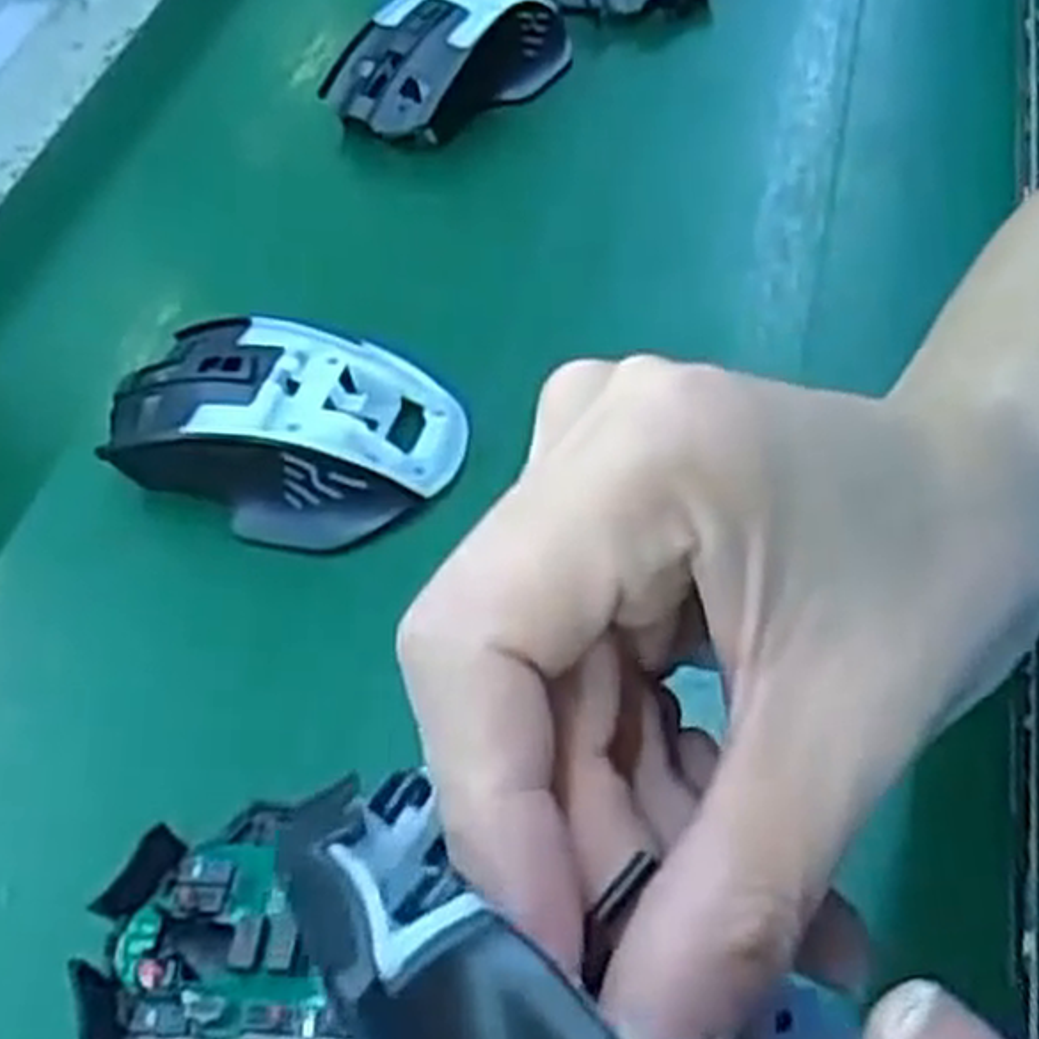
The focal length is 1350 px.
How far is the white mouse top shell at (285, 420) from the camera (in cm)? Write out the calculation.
Opposite edges: (115, 390), (452, 486)
True span ≈ 11.3 cm
Span in the image = sqrt((452 - 115)^2 + (486 - 390)^2) = 350 px
Distance = focal length * true span / span in the image = 1350 * 11.3 / 350 = 43.6 cm
